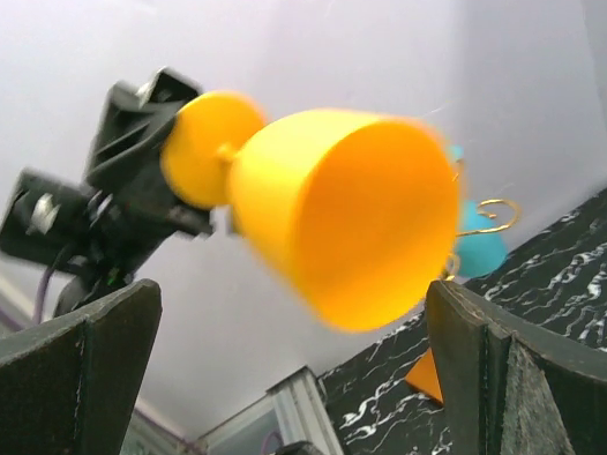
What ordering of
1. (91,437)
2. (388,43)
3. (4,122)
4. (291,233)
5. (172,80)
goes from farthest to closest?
(388,43), (4,122), (172,80), (291,233), (91,437)

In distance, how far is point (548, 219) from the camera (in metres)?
0.88

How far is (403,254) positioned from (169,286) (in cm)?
63.5

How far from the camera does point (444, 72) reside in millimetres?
735

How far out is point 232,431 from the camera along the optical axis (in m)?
0.87

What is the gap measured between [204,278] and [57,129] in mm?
312

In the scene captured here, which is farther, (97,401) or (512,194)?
(512,194)

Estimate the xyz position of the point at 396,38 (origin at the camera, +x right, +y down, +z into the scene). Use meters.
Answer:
(0.143, -0.290, 0.698)

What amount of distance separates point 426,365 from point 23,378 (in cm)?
73.1

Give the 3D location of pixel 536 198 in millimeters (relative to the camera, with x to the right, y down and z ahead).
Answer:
(455, -58, 871)

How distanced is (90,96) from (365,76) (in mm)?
400

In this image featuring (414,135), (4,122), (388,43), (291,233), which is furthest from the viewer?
(388,43)

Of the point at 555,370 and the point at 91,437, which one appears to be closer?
the point at 555,370

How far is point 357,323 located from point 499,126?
733mm

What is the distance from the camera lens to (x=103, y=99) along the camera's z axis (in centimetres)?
63.6

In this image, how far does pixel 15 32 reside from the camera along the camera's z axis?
0.58 metres

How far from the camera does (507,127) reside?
0.80 metres

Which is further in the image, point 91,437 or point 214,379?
point 214,379

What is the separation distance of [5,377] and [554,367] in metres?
0.09

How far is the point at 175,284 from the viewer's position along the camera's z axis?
76.3cm

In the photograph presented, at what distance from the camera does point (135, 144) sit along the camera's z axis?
0.29 m

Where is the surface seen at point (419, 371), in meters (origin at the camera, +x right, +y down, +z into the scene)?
(0.190, 0.235, 0.731)

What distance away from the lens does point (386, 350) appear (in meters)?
0.83
